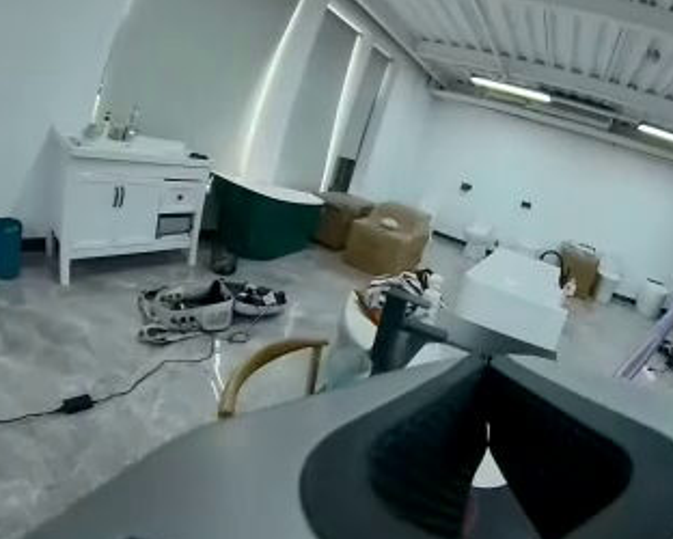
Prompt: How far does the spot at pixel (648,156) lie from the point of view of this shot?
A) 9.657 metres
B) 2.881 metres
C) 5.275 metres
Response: B) 2.881 metres

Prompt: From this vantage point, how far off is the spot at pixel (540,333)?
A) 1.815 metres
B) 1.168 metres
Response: A) 1.815 metres

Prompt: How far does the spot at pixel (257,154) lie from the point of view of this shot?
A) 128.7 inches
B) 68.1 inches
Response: A) 128.7 inches

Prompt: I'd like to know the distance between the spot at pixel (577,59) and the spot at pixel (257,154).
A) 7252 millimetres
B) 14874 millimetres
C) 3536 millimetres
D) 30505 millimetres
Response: C) 3536 millimetres

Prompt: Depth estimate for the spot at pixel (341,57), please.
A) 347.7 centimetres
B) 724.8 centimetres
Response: A) 347.7 centimetres

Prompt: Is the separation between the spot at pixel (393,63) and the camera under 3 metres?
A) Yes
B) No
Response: B) No

